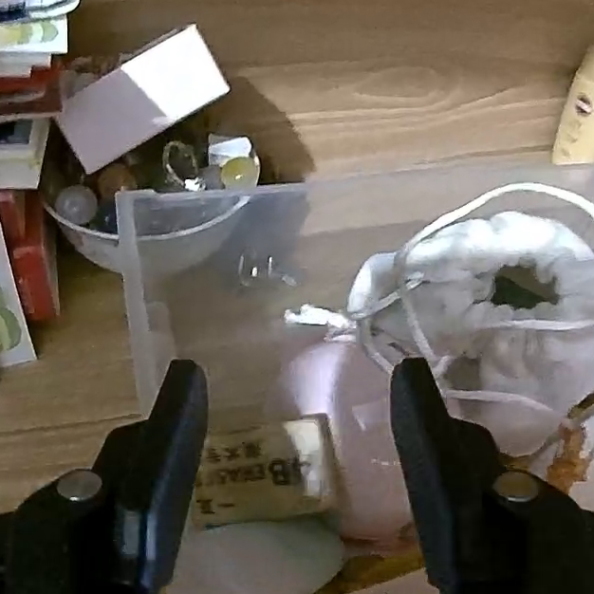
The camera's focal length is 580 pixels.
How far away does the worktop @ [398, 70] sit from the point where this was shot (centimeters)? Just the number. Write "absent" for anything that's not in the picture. 36.1
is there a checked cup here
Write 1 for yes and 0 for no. 0
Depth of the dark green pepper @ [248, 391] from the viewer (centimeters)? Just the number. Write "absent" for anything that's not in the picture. absent
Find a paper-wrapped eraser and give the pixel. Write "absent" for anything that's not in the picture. [269, 473]
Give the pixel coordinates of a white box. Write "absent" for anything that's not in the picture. [140, 94]
